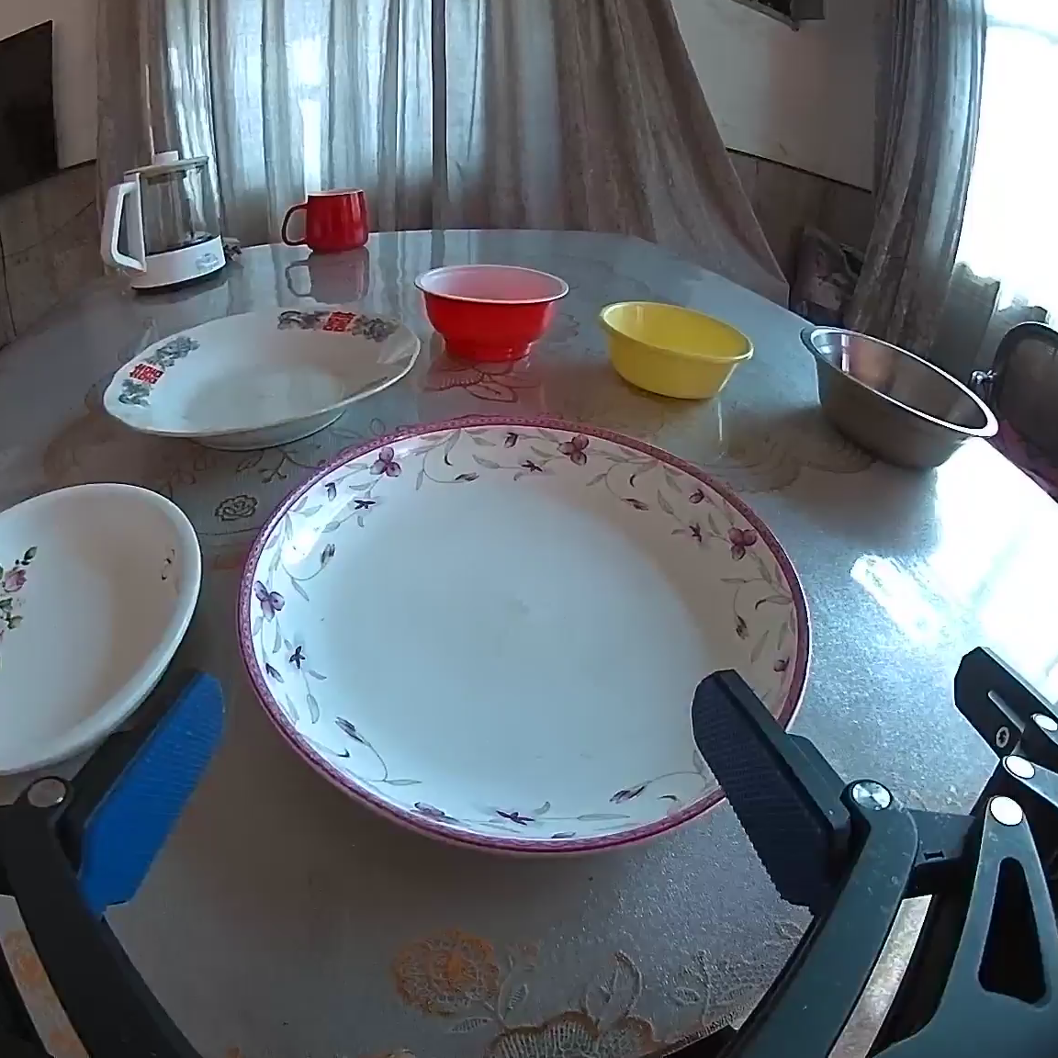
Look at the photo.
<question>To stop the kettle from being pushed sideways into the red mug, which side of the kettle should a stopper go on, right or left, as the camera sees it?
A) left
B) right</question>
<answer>B</answer>
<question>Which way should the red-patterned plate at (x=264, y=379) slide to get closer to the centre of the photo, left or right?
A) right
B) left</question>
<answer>A</answer>
